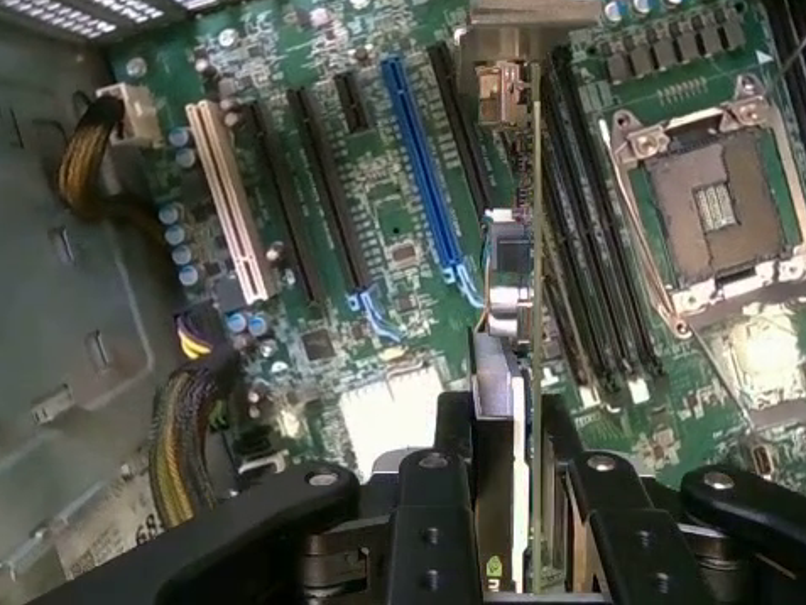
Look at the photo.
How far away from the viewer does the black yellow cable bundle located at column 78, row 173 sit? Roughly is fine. roughly 218 mm
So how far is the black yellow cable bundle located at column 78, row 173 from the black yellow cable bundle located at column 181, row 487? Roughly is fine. roughly 107 mm
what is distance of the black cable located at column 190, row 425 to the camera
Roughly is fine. roughly 211 mm
